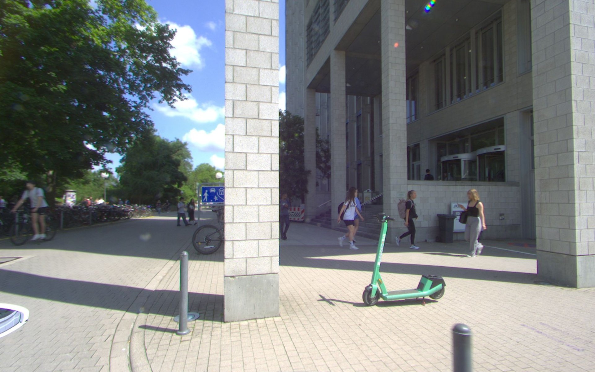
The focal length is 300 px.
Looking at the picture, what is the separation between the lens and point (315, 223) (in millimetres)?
18973

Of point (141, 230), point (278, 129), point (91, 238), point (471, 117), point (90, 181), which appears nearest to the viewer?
point (278, 129)

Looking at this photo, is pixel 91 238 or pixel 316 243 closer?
pixel 316 243

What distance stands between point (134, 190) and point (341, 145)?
3892 centimetres

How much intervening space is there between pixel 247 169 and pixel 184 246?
22.3 feet

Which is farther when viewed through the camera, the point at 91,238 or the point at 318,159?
the point at 318,159

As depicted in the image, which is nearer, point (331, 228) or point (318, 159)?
point (331, 228)

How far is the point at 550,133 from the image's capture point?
5.21 metres

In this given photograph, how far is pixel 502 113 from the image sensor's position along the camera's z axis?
12240mm

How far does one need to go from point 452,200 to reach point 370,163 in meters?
14.4

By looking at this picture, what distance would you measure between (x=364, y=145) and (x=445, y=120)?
384 inches

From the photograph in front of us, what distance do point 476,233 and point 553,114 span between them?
306cm

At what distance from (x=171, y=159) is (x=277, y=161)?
185 feet

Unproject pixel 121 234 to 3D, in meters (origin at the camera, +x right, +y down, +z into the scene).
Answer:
(-7.16, 1.66, 12.32)

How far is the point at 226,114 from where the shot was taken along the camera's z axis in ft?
11.7

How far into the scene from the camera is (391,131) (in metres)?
10.3

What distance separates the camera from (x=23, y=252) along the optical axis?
785 centimetres

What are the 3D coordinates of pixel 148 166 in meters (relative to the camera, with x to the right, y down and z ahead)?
(-22.22, -3.67, 45.23)

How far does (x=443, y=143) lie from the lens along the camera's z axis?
16995 millimetres

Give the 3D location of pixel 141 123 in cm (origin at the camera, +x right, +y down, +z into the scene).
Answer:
(-1019, -426, 1977)

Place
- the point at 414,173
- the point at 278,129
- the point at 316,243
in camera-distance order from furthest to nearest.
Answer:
the point at 414,173
the point at 316,243
the point at 278,129

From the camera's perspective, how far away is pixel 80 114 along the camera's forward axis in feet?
43.8

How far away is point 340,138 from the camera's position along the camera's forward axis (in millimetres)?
15644
